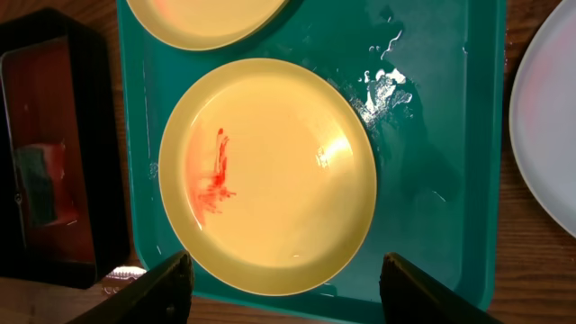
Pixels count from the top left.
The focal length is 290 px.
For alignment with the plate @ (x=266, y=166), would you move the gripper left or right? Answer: Left.
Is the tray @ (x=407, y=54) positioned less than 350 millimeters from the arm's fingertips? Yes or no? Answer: Yes.
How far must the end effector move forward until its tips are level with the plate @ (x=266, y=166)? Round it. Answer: 0.15 meters.
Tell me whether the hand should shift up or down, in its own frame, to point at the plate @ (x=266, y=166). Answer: Down.
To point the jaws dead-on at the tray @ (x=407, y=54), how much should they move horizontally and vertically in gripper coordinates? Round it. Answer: 0.08 meters right, 0.05 meters up.
